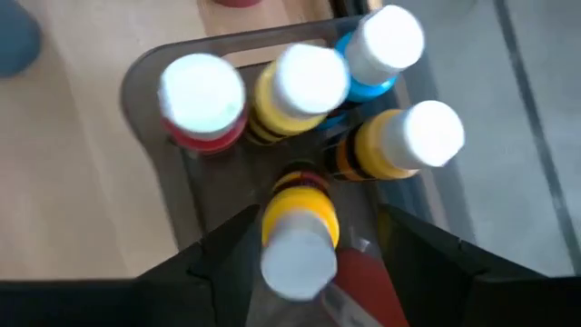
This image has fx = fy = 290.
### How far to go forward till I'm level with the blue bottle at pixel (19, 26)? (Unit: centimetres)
8.3

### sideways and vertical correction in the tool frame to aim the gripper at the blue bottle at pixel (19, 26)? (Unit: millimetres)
165 to the left, 70 up

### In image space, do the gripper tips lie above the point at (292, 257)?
yes

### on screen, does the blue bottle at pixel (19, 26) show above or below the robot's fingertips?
above

